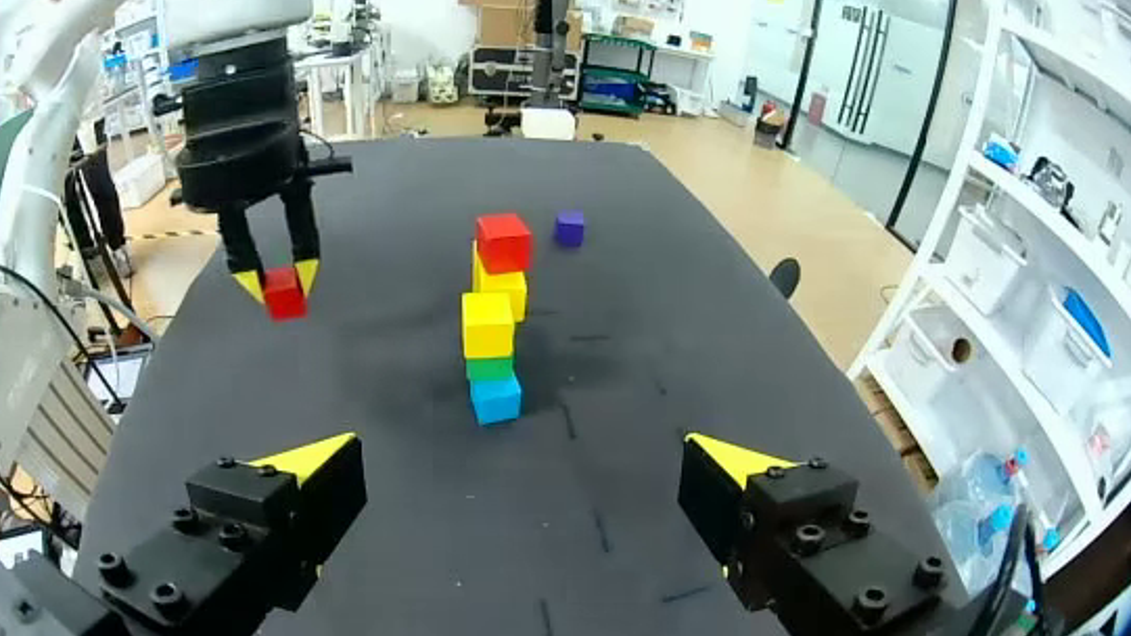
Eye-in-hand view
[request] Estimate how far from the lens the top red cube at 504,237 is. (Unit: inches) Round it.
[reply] 11
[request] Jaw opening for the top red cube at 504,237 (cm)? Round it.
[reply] 4
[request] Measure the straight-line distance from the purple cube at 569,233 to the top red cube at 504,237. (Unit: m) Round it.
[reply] 0.22
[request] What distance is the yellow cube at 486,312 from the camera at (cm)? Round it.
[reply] 27
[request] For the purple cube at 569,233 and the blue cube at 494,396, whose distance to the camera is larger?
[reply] purple cube
